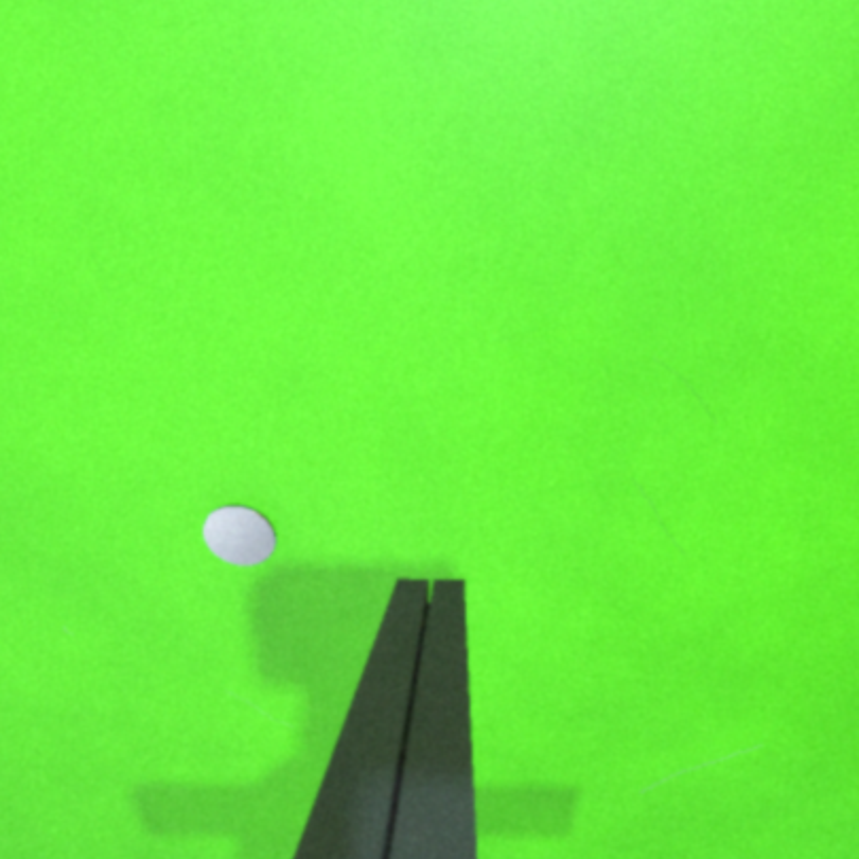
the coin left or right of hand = left
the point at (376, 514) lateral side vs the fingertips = left
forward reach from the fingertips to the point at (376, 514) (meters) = 0.060
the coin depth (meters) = 0.189
